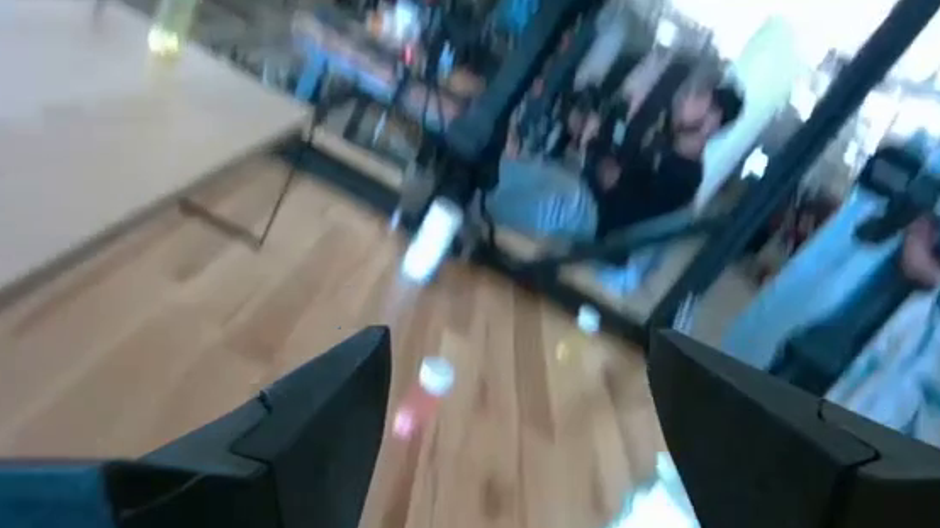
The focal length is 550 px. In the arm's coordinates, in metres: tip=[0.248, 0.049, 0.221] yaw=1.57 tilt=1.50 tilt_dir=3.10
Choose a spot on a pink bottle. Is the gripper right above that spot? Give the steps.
Pink bottle: pixel (414, 415)
Where the gripper would land: below the picture
Error right in the picture: about 0.058 m
Error up in the picture: about 0.266 m
Picture right, in the arm's axes = (cos(yaw), sin(yaw)) = (cos(1.57), sin(1.57)) = (0.001, 1.000)
Picture up, in the arm's axes = (-sin(yaw), cos(yaw)) = (-1.000, 0.001)
Move = error right * picture right + error up * picture up = 0.058 * (0.001, 1.000) + 0.266 * (-1.000, 0.001) = (-0.266, 0.058) m
Goal = tip + move = (0.248, 0.049) + (-0.266, 0.058) = (-0.018, 0.107) m
Distance to move = sqrt((-0.266)^2 + 0.058^2) = 0.272 m
Lined up (within 0.02 m)? 0.272 >= 0.02, so no
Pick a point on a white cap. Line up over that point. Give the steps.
White cap: pixel (436, 370)
Where the gripper would land: below the picture
Error right in the picture: about 0.049 m
Error up in the picture: about 0.249 m
Picture right, in the arm's axes = (cos(yaw), sin(yaw)) = (cos(1.57), sin(1.57)) = (0.001, 1.000)
Picture up, in the arm's axes = (-sin(yaw), cos(yaw)) = (-1.000, 0.001)
Move = error right * picture right + error up * picture up = 0.049 * (0.001, 1.000) + 0.249 * (-1.000, 0.001) = (-0.249, 0.049) m
Goal = tip + move = (0.248, 0.049) + (-0.249, 0.049) = (-0.001, 0.098) m
Distance to move = sqrt((-0.249)^2 + 0.049^2) = 0.254 m
Lined up to begin with (within 0.02 m)? 0.254 >= 0.02, so no
